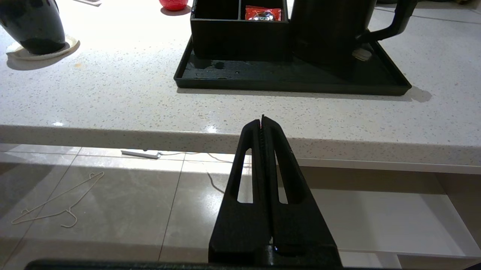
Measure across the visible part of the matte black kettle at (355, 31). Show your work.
Real size: about 16.2 cm
Opposite edges: (291, 31), (402, 31)
Size in pixels = 402 - 291 = 111 px
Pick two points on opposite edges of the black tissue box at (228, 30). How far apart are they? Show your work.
Real size: about 15.9 cm
Opposite edges: (191, 30), (288, 30)
Size in pixels = 288 - 191 = 97 px
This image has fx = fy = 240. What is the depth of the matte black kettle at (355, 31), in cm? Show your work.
Depth = focal length * real size / size in pixels = 240 * 16.2 / 111 = 35.0 cm
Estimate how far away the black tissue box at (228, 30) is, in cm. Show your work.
Depth = focal length * real size / size in pixels = 240 * 15.9 / 97 = 39.3 cm
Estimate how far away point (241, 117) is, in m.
0.32
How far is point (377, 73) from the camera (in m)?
0.37
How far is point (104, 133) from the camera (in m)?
0.31
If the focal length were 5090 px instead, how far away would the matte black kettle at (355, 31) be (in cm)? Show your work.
Depth = focal length * real size / size in pixels = 5090 * 16.2 / 111 = 742.9 cm
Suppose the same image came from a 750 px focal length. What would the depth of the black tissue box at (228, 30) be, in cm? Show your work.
Depth = focal length * real size / size in pixels = 750 * 15.9 / 97 = 122.9 cm
